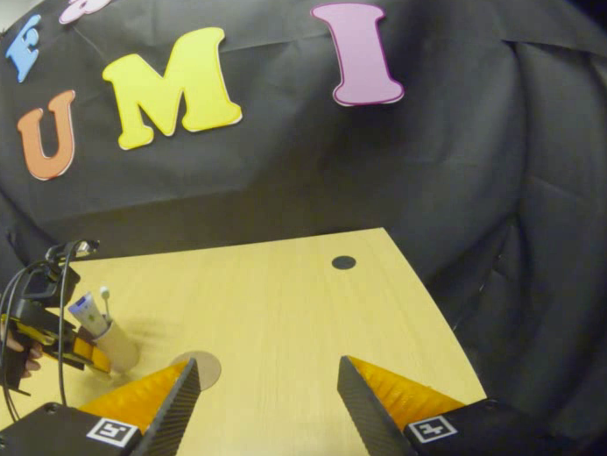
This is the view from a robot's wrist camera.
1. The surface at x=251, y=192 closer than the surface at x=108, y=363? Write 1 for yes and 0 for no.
0
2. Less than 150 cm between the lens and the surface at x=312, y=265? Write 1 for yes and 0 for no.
1
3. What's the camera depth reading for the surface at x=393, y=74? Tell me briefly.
The surface at x=393, y=74 is at a depth of 52.8 cm.
